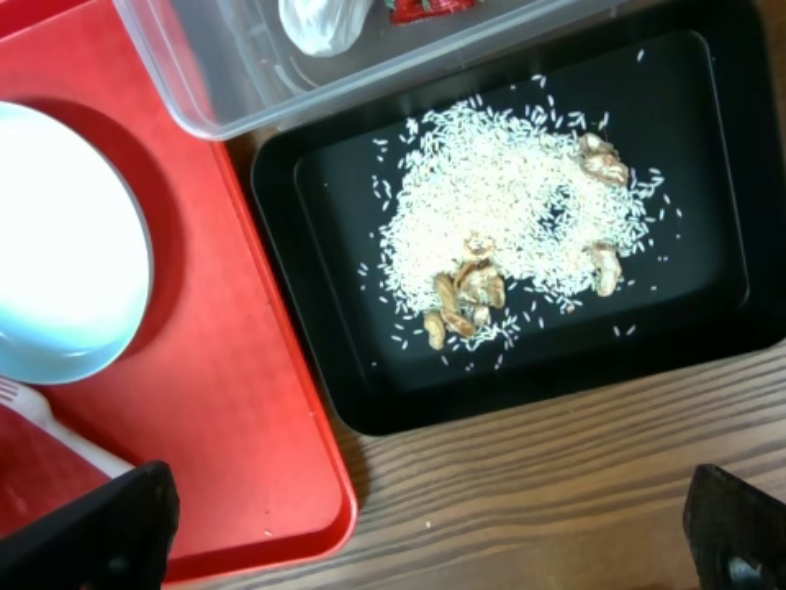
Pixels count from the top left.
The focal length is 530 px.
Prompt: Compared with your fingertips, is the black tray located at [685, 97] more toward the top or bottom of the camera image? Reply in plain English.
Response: The black tray located at [685, 97] is closer to the top edge than the fingertips.

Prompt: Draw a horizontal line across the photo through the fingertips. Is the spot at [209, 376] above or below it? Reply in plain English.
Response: In the photo, the spot at [209, 376] is above the fingertips.

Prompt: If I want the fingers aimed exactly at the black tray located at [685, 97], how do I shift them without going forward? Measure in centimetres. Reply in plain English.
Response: Adjust 14.0 cm right and 4.9 cm up.

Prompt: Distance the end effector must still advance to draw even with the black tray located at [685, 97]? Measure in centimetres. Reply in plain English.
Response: 24.1 cm along the approach axis.

